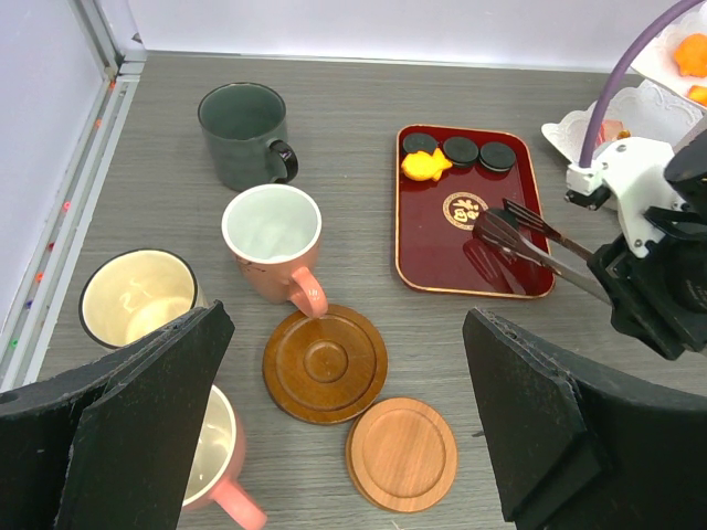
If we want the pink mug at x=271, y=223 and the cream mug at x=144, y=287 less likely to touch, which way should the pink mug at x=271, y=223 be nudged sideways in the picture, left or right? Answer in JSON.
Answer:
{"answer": "right"}
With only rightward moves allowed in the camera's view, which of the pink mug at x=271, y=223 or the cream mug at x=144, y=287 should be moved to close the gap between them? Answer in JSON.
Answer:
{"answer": "the cream mug"}
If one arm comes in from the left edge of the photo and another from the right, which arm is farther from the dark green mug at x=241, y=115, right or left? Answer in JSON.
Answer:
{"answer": "right"}
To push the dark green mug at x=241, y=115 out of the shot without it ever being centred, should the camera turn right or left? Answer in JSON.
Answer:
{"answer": "right"}
